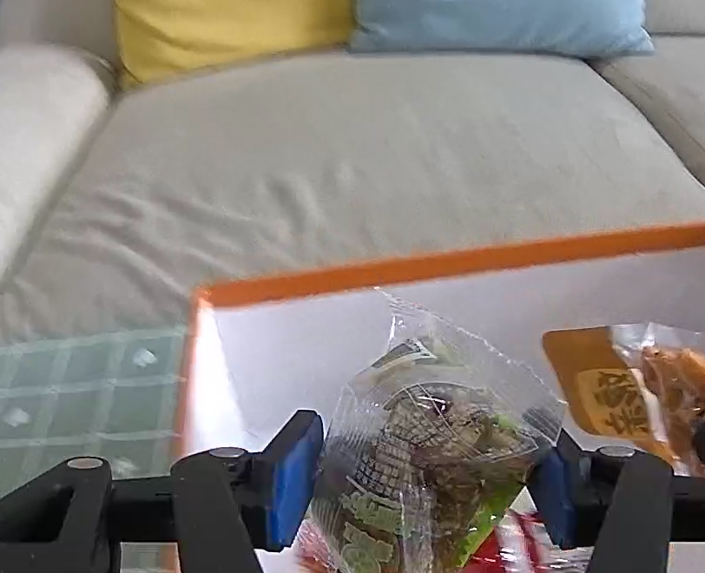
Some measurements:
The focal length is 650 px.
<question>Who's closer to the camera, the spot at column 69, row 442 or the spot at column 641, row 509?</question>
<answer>the spot at column 641, row 509</answer>
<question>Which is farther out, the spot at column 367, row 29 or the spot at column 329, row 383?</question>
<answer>the spot at column 367, row 29</answer>
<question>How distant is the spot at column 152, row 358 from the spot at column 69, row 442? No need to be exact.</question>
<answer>0.09 m</answer>
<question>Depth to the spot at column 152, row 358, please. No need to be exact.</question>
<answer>0.45 m</answer>
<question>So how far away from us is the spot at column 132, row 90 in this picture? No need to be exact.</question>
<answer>0.92 m</answer>
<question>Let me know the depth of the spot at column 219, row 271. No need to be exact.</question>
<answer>0.53 m</answer>
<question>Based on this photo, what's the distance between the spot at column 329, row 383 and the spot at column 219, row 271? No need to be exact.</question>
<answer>0.20 m</answer>
